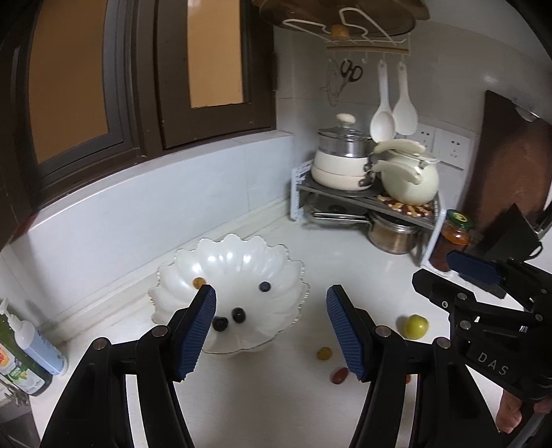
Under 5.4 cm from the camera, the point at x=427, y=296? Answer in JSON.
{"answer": false}
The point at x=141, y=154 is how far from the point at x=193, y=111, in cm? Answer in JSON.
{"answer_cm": 15.1}
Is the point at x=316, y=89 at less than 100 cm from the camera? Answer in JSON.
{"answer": true}
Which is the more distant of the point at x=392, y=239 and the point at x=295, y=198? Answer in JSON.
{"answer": "point at x=295, y=198"}
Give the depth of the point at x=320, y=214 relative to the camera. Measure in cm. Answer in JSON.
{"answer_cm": 55.2}
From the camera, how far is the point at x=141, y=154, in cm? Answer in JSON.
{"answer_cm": 40.5}
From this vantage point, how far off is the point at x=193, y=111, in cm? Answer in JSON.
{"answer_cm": 42.6}
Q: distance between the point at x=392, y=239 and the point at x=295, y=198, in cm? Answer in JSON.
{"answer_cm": 28.1}
